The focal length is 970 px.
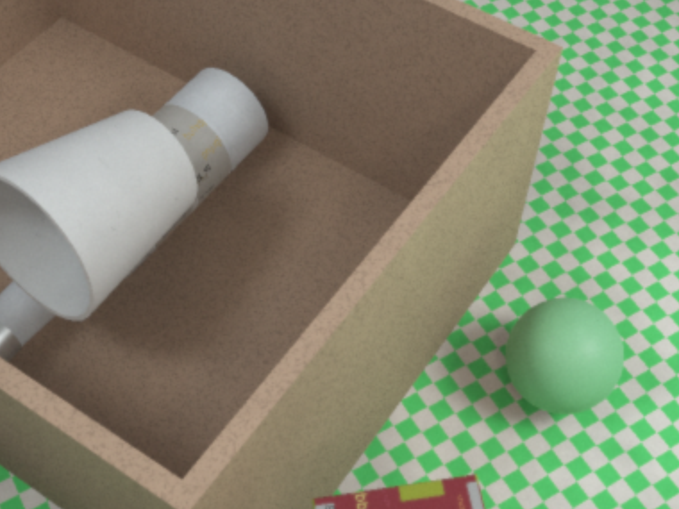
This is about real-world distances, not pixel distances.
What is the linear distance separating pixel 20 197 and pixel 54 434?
0.194m

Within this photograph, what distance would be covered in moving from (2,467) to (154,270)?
0.494 feet

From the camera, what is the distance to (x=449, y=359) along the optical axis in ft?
1.918

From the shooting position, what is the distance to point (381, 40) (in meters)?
0.560

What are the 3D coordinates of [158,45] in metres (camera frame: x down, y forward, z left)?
(-0.148, 0.705, 0.129)

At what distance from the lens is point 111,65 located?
2.390 ft

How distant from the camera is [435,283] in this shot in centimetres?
50.3

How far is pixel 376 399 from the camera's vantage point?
1.688ft

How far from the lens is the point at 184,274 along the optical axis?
2.032 ft

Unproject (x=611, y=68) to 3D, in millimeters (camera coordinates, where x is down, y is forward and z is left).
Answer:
(-139, 728, -204)

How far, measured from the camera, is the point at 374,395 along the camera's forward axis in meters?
0.508

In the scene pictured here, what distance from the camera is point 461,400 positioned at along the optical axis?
0.568m
